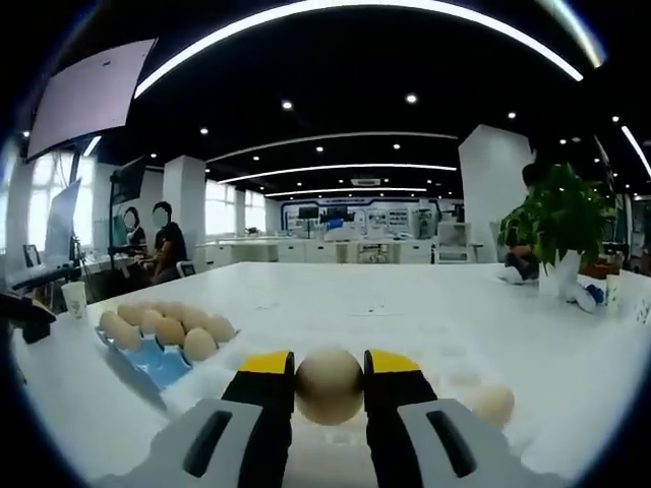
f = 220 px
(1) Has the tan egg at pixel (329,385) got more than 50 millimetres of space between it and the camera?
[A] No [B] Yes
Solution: [B]
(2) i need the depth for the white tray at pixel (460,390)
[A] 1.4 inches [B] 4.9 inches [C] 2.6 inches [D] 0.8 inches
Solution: [B]
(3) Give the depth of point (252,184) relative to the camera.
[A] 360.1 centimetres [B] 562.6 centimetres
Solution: [B]
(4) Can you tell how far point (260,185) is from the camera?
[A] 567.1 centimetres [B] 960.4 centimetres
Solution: [A]
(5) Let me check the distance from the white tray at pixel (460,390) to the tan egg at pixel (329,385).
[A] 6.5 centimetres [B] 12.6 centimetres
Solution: [B]
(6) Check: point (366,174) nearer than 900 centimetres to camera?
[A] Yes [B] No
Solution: [A]
